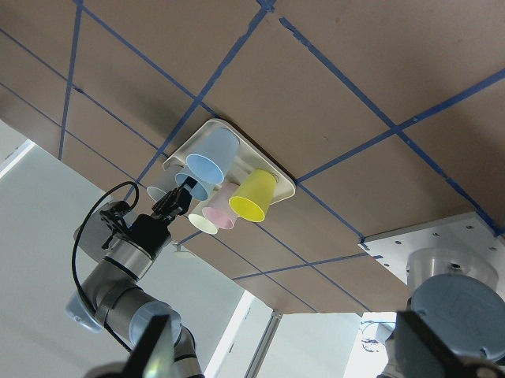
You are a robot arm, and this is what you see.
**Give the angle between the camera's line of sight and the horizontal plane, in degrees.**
31°

